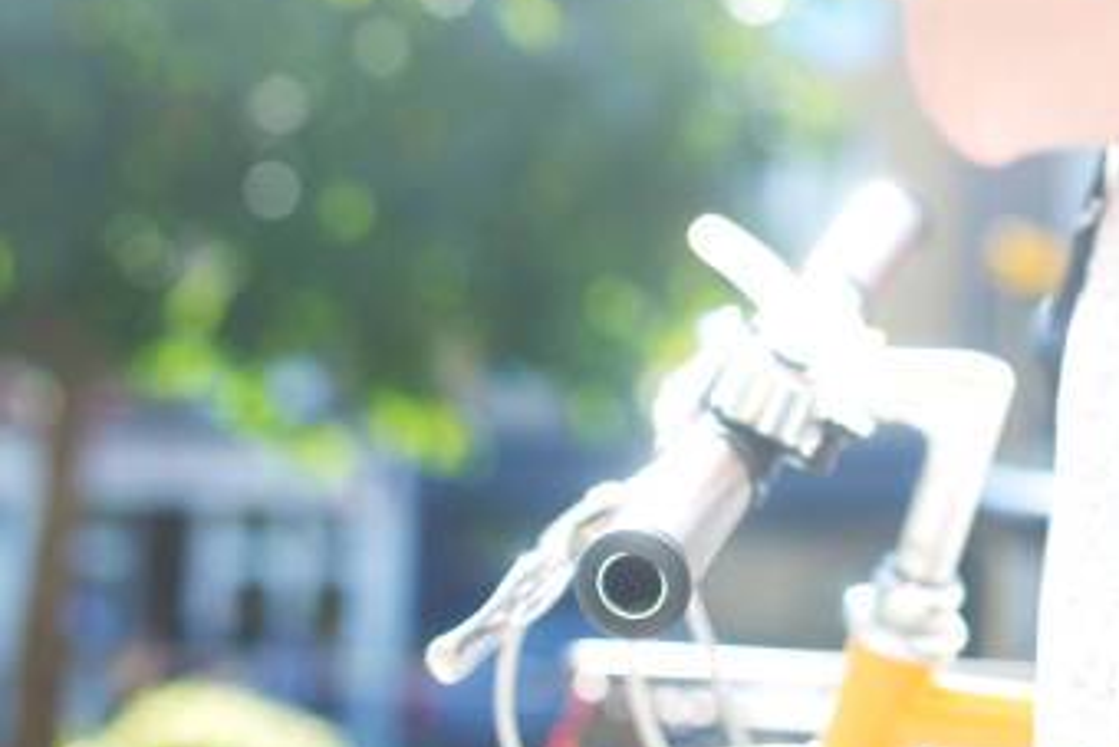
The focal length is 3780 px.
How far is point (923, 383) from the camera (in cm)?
157.6
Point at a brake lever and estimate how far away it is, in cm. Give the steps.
Position in the image: (524, 587)
Endpoints: (436, 679), (620, 485)
Span in the image = sqrt((620 - 436)^2 + (679 - 485)^2) = 267 px
Actual span ≈ 10.5 cm
Depth = focal length * actual span / span in the image = 3780 * 10.5 / 267 = 148.7 cm
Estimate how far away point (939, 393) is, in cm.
158.6
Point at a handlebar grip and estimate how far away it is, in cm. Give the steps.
Position in the image: (666, 534)
Endpoints: (597, 626), (738, 442)
Span in the image = sqrt((738 - 597)^2 + (626 - 442)^2) = 232 px
Actual span ≈ 8.7 cm
Depth = focal length * actual span / span in the image = 3780 * 8.7 / 232 = 141.8 cm
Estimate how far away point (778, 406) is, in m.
1.528
